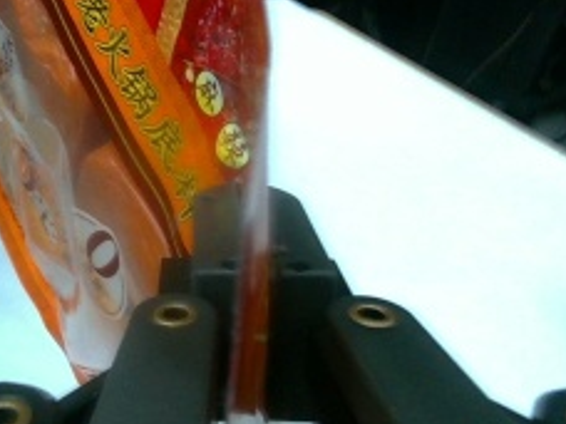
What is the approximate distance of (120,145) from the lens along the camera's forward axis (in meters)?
0.123

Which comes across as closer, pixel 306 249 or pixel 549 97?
pixel 306 249

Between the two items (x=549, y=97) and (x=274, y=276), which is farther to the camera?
(x=549, y=97)

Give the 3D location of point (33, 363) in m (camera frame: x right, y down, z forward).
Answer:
(-0.135, 0.083, 0.275)

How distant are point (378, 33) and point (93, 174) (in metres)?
1.634

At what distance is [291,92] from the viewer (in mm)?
528

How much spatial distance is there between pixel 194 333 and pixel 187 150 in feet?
0.180

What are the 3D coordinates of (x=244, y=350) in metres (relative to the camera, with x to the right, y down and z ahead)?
(-0.006, 0.020, 0.079)

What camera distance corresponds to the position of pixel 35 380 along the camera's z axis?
0.880ft

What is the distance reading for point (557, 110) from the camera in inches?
69.80

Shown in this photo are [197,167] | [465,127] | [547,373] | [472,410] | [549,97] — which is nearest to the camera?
[472,410]

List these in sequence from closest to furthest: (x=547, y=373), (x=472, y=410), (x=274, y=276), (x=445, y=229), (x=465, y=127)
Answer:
(x=472, y=410)
(x=274, y=276)
(x=547, y=373)
(x=445, y=229)
(x=465, y=127)

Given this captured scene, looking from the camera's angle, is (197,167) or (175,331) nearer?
(175,331)

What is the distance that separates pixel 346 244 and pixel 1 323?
0.228 m

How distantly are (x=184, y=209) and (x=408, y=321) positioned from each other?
0.195 feet

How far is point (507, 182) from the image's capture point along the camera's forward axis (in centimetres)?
46.5

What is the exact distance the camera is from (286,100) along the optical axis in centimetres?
51.6

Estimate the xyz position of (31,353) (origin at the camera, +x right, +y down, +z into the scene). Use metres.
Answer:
(-0.139, 0.079, 0.279)

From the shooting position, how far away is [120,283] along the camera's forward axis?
0.146m

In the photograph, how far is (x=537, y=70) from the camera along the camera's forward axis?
158.7 cm

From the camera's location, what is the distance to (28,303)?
0.301 meters

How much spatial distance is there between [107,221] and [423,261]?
0.280m
